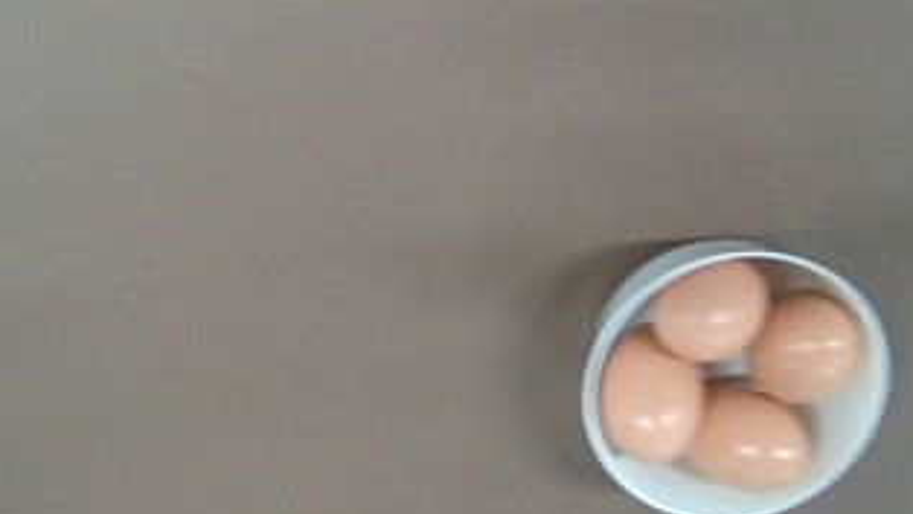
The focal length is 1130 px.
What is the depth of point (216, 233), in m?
0.45
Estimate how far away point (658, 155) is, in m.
0.45
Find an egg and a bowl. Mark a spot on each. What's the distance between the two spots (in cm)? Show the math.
Egg: at (646, 387), depth ≈ 43.7 cm
Bowl: at (841, 419), depth ≈ 45.9 cm
Offset across the image ≈ 8.5 cm
Depth offset = 45.9 - 43.7 = 2.2 cm
Distance = √(offset across the image² + depth offset²) = √(8.5² + 2.2²) = 8.8 cm
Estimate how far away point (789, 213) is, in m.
0.47
